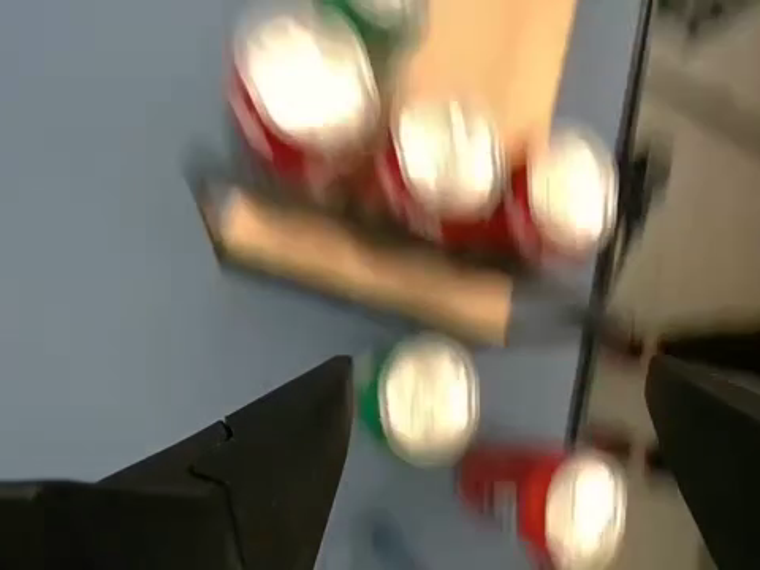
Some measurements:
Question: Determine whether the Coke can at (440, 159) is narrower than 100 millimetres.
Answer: yes

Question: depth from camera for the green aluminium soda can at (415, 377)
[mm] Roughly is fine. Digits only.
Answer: 256

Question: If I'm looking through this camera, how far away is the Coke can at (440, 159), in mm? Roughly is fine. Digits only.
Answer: 226

